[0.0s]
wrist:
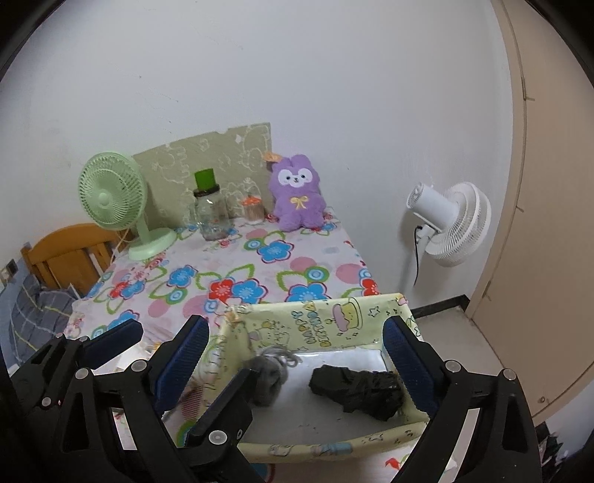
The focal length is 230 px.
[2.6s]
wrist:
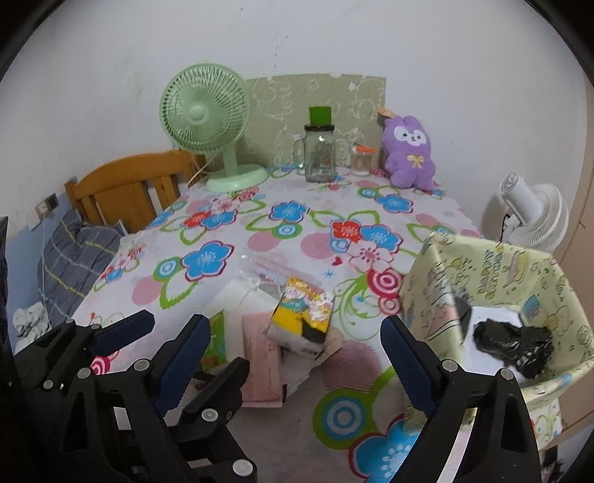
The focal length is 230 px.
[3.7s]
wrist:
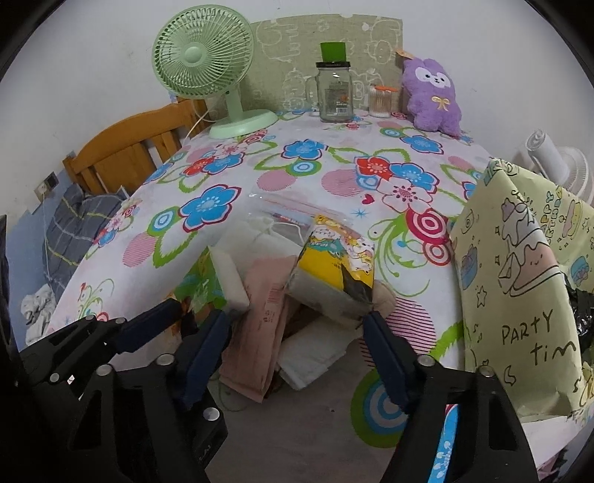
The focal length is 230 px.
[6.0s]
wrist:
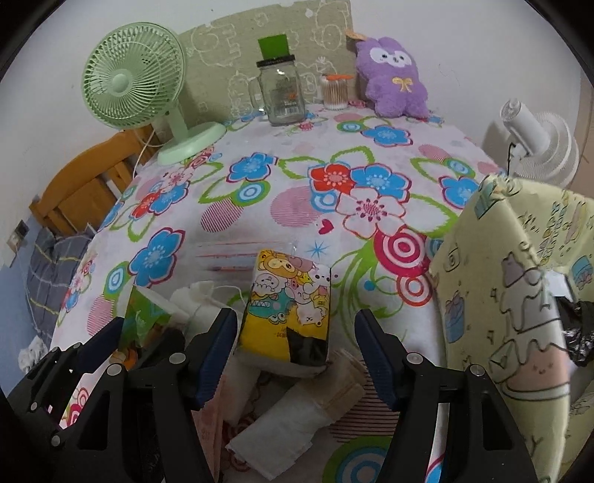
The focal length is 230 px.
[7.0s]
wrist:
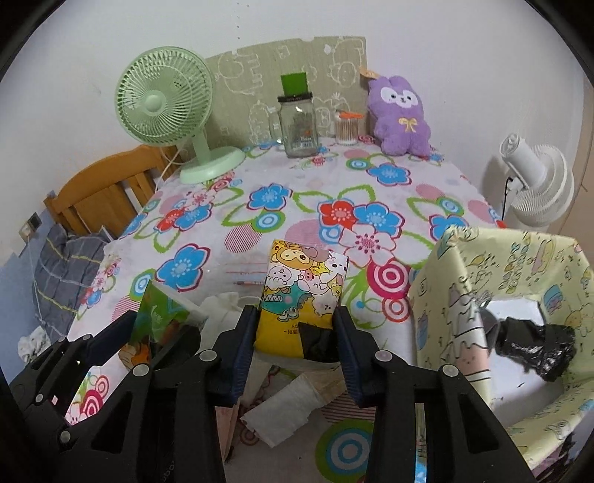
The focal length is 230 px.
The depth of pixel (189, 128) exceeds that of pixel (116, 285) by 3 inches.
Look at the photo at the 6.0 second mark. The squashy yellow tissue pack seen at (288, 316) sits 5 inches from the camera.
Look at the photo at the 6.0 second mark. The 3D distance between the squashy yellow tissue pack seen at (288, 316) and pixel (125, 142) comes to 27 inches.
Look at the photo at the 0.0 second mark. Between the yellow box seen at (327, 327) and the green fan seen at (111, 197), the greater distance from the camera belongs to the green fan.
